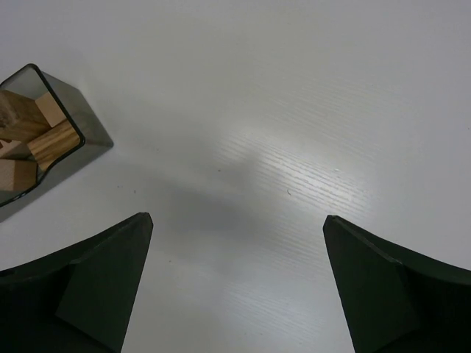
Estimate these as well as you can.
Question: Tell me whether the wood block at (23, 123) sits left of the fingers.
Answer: yep

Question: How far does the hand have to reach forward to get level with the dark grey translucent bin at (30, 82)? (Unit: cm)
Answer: 16.0 centimetres

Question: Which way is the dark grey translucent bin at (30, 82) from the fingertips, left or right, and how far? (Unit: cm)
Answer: 18.8 centimetres to the left

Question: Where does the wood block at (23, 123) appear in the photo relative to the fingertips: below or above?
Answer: above

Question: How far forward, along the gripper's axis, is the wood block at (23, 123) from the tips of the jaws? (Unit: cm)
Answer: 11.9 centimetres

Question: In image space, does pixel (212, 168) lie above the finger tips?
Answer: yep

